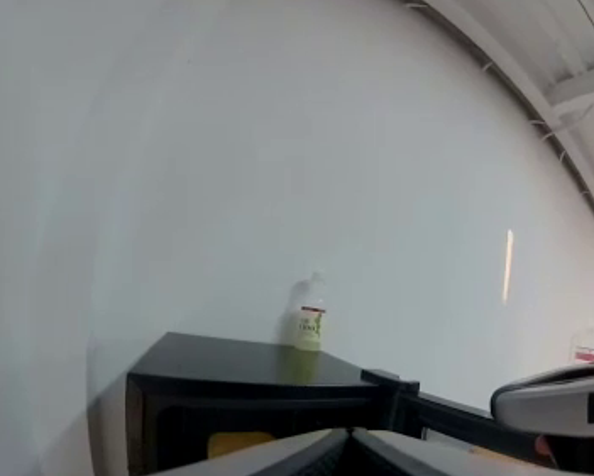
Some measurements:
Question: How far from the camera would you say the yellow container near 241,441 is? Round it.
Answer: 33 centimeters

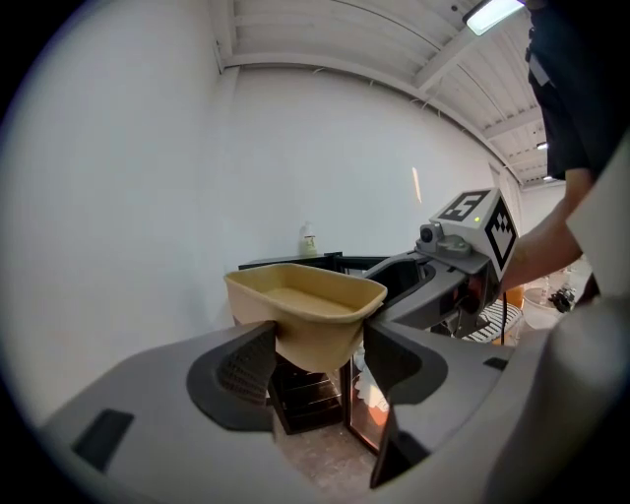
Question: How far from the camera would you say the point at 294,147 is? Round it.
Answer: 86 centimeters

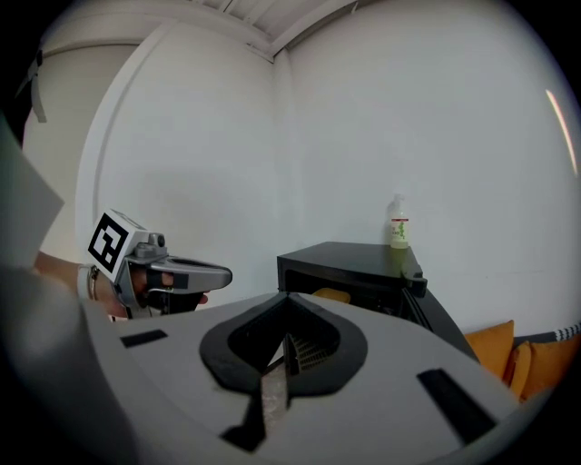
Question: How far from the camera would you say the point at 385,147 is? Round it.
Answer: 45 centimeters

